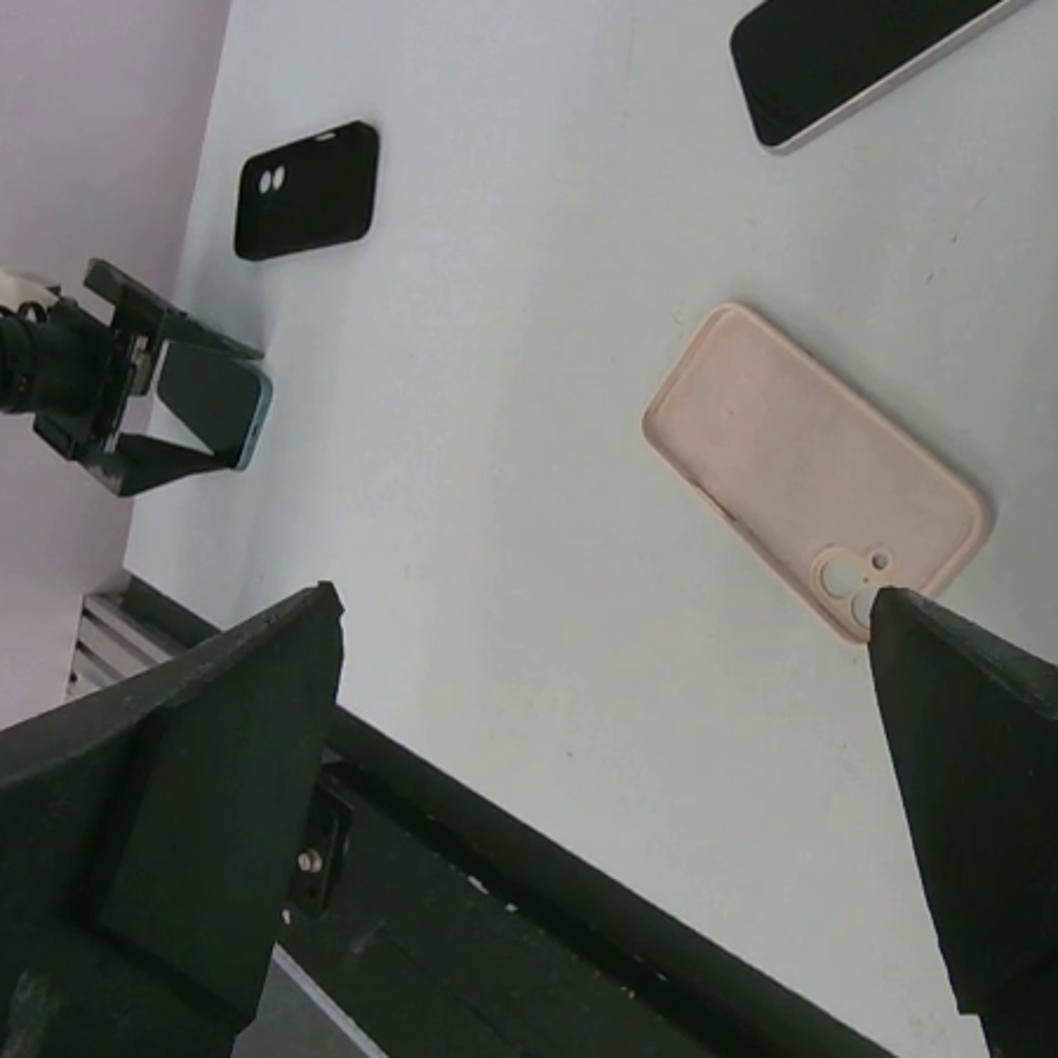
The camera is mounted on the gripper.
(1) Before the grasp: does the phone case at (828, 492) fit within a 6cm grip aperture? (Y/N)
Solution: N
